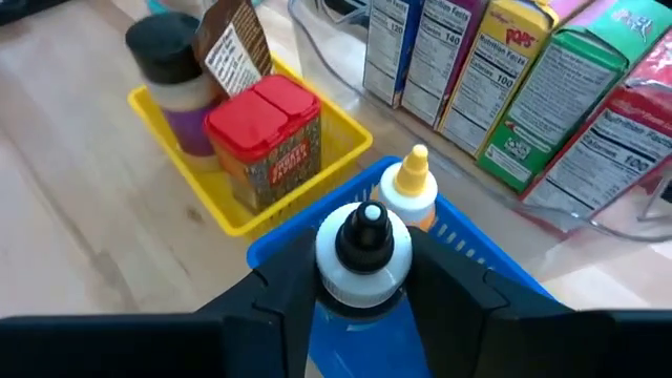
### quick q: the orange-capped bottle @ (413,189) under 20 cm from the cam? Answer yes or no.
Yes

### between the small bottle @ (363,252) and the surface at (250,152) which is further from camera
The surface at (250,152)

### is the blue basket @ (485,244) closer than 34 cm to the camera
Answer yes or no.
Yes

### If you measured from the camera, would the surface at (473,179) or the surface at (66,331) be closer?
The surface at (66,331)

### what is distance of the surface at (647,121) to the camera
16.5 cm

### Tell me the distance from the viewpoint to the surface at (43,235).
24.7 cm

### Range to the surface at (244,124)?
19.7 cm

